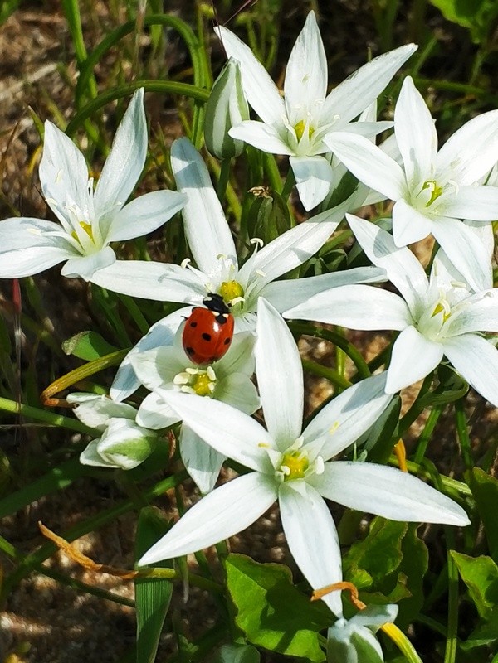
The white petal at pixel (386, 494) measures 0.5 centimetres across.
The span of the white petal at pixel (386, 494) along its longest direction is 1.6 centimetres.
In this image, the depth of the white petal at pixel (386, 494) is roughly 12.2 centimetres.
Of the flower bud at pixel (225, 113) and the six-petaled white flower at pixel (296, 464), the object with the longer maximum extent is the six-petaled white flower.
